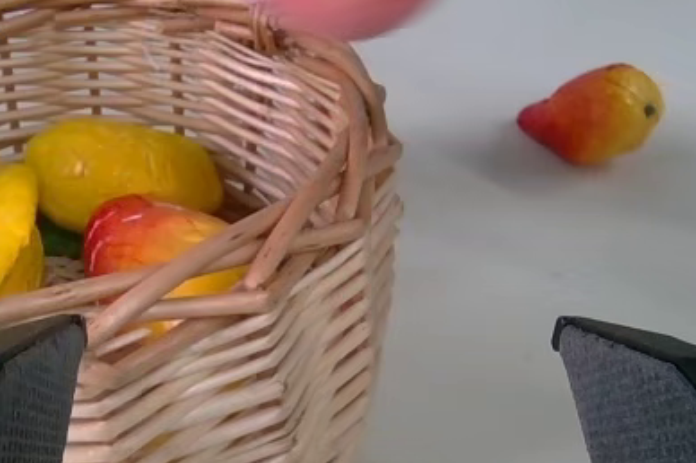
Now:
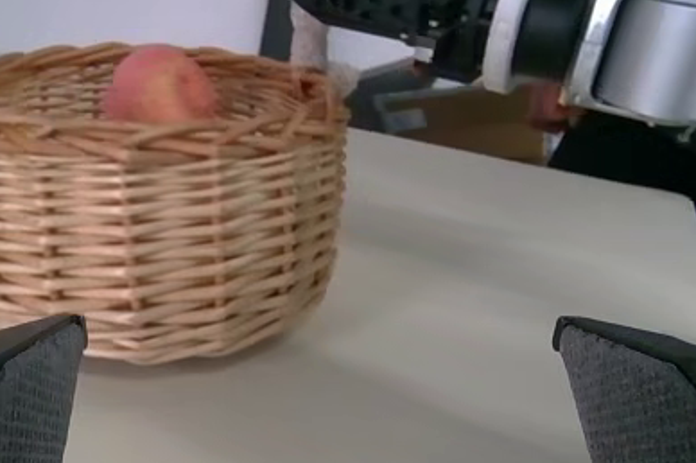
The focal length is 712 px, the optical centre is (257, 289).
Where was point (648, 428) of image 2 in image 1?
on the gripper
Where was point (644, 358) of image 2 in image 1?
on the gripper
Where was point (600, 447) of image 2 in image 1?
on the gripper
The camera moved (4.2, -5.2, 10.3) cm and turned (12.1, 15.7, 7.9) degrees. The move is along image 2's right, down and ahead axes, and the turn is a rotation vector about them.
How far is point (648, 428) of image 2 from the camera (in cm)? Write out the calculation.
Same point in image 1: it moves with the camera, so can't triangulate
Depth by eye ≈ 8.0 cm
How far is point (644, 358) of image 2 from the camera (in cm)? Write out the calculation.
Same point in image 1: it moves with the camera, so can't triangulate
Depth by eye ≈ 8.0 cm
